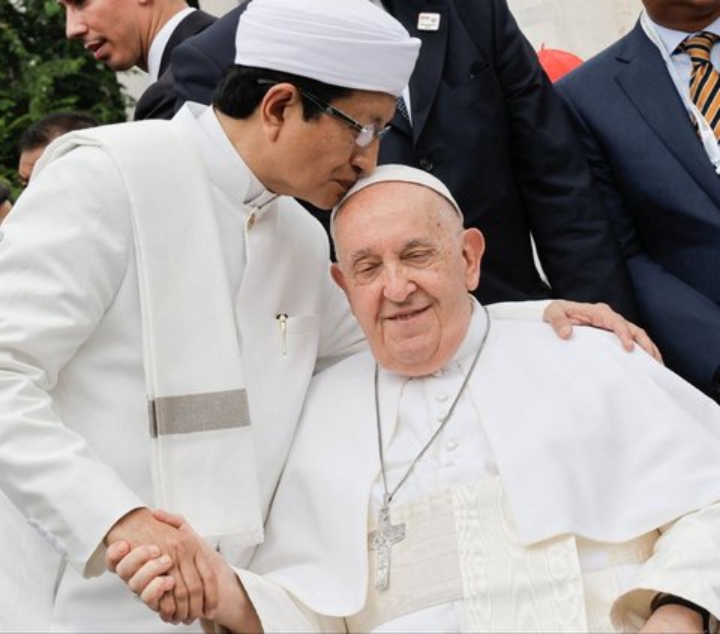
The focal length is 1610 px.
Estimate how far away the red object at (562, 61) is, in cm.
738.3
